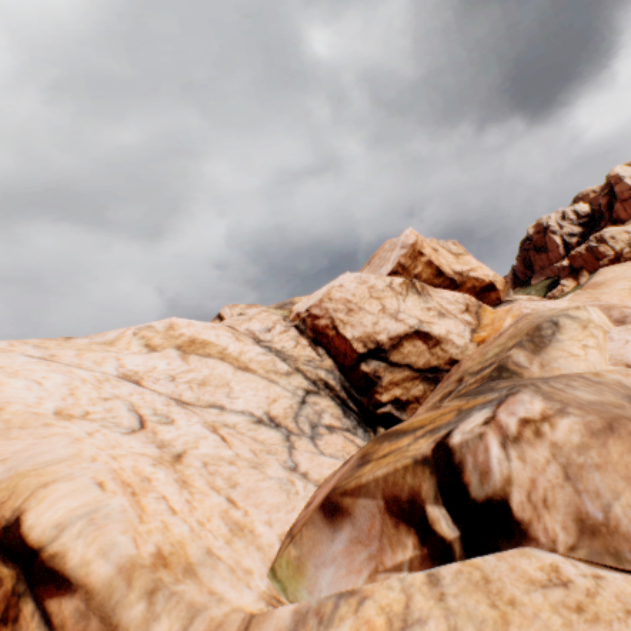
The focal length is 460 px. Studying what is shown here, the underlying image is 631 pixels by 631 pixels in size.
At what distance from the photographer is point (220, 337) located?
1861 cm

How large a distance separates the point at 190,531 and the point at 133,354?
9.85 meters

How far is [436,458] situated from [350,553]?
221 cm

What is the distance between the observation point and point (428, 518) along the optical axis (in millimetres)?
7042

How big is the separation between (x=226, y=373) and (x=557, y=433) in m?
12.7

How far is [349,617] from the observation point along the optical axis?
19.0 feet

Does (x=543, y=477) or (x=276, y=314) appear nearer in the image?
(x=543, y=477)

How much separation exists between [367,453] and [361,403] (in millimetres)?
10116

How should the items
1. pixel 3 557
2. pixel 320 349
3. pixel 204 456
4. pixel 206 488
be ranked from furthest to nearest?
1. pixel 320 349
2. pixel 204 456
3. pixel 206 488
4. pixel 3 557

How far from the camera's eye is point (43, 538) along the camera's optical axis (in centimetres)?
710

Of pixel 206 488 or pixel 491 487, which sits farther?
pixel 206 488

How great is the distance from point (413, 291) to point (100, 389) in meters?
13.4

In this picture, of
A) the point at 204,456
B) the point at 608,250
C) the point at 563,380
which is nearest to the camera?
the point at 563,380

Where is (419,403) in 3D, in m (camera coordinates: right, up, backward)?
(4.31, -3.65, -18.29)

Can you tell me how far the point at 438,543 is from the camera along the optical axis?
6.79 metres

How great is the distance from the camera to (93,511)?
7.53 m

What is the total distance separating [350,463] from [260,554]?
8.21 ft

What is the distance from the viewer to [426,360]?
18.3 metres

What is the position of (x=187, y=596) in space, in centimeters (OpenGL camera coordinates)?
(-169, -381, -631)

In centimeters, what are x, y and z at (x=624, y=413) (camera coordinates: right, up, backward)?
(526, -168, -714)

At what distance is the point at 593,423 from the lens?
6.74 meters

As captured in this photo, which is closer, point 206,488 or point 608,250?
point 206,488

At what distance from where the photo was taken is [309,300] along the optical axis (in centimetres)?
2272
